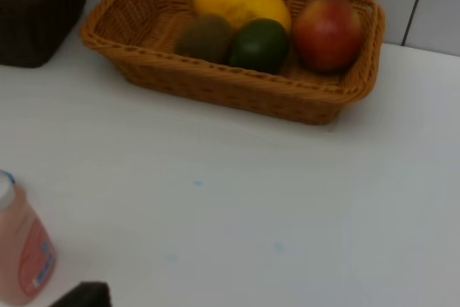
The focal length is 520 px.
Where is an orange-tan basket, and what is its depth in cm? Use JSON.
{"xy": [134, 25], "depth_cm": 60.9}
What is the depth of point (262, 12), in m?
0.601
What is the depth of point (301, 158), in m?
0.529
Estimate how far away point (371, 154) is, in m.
0.542
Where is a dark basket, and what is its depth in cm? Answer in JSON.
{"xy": [41, 10], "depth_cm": 53.0}
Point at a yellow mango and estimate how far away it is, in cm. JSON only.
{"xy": [242, 2], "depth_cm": 60.5}
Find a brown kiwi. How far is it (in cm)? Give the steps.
Pixel: (204, 40)
Endpoints: (183, 30), (229, 44)
Size in pixels = sqrt((229 - 183)**2 + (44 - 30)**2) = 48 px
Physical size ~ 5.1 cm
Distance = focal length * physical size / size in pixels = 520 * 5.1 / 48 = 55.2 cm
